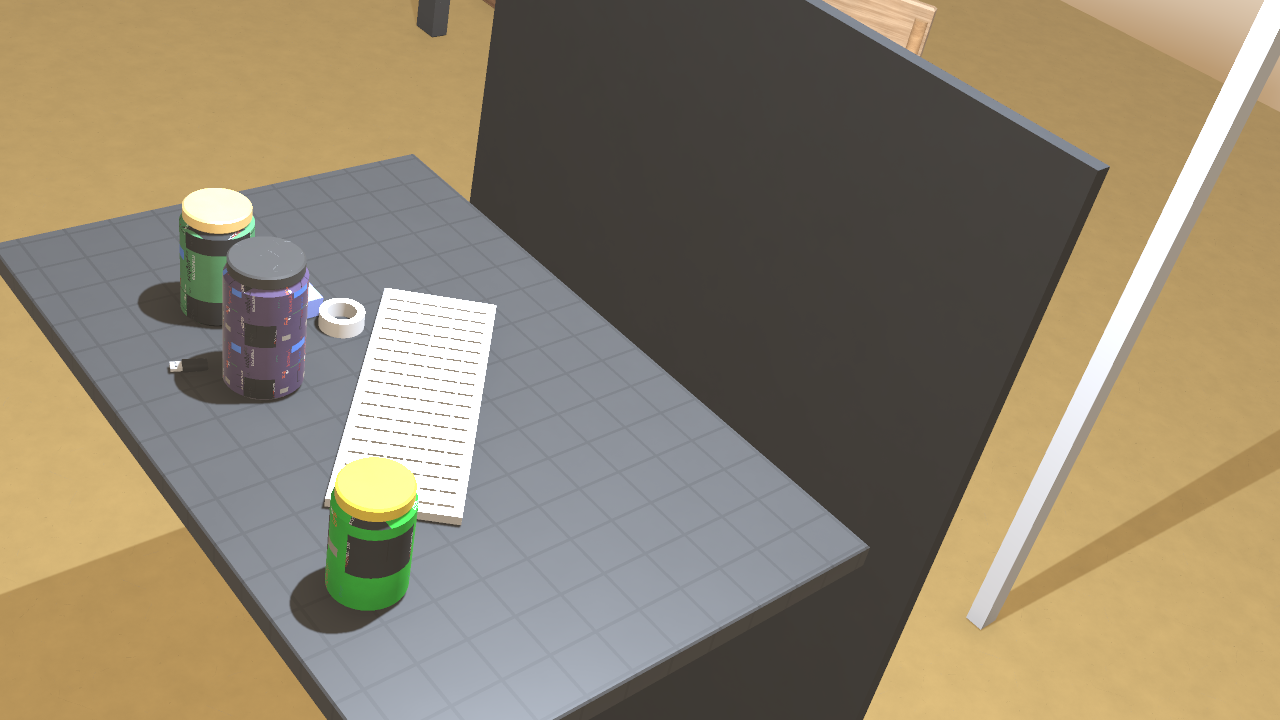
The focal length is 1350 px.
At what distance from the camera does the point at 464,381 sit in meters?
1.447

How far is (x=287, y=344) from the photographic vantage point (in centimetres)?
135.3

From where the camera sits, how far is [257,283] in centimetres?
129.9

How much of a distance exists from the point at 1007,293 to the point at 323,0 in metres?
3.399

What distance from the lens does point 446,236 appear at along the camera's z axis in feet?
5.565

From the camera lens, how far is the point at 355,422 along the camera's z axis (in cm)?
136.7

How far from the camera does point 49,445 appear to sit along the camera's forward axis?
8.179 ft

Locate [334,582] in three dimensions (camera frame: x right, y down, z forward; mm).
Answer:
(-266, 194, 1178)

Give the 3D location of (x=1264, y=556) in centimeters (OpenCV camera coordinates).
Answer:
(134.0, 42.2, 290.2)

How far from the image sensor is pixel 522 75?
180.3 cm

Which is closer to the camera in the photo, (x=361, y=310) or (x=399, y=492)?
(x=399, y=492)

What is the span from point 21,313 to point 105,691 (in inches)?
39.83

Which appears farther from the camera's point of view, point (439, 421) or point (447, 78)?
point (447, 78)

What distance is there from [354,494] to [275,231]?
0.607 m

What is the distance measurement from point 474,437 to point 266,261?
270 millimetres

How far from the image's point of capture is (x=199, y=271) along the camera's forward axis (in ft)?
4.660

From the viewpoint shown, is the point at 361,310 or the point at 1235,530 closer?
the point at 361,310
